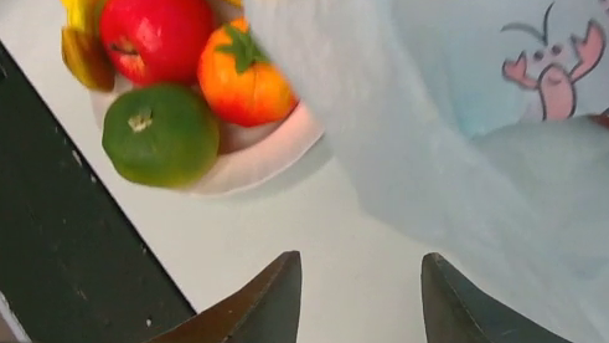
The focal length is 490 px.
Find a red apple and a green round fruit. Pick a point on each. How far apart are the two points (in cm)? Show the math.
Red apple: at (156, 20), depth ≈ 32.6 cm
Green round fruit: at (159, 141), depth ≈ 30.7 cm
Offset in the image plane ≈ 8.4 cm
Depth offset = 32.6 − 30.7 = 1.9 cm
Distance = √(offset in the image plane² + depth offset²) = √(8.4² + 1.9²) = 8.6 cm
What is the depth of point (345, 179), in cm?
38.0
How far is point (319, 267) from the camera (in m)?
0.37
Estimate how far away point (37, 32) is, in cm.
43.5
